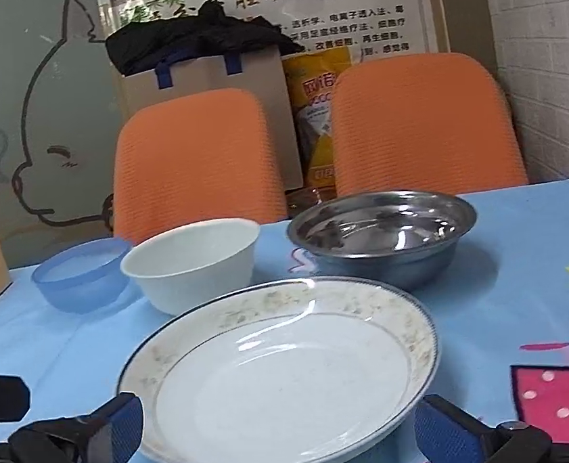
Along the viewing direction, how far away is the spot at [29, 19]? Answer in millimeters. about 1368 millimeters
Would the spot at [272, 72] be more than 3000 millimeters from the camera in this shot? no
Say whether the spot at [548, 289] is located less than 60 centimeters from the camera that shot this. yes
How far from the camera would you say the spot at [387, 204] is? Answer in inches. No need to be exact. about 17 inches
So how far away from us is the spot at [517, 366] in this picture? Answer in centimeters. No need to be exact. about 24 centimeters
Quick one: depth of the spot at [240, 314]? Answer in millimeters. about 327 millimeters
